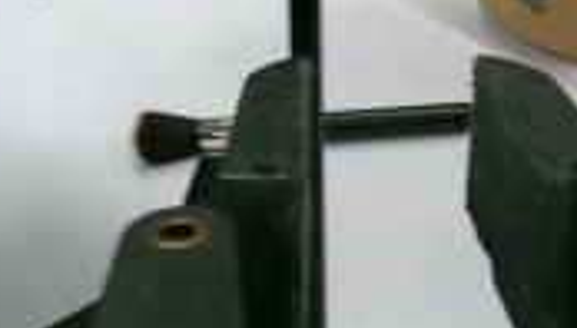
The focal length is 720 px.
please estimate depth for the point at (399, 84)
I need it in centimetres. A rough figure will do. Say it as you would aloud.

thirty-three centimetres

the depth at the point at (266, 140) (centimetres)? A rough figure will do. Say it as you would aloud.

eight centimetres

In this photo, does the point at (28, 140) lie less than 60 centimetres from the point the shot was taken from?

yes

Say which is nearer to the lens: the point at (446, 326) or the point at (263, 8).

the point at (446, 326)

The point at (373, 279) closer than 48 centimetres to the lens?

yes

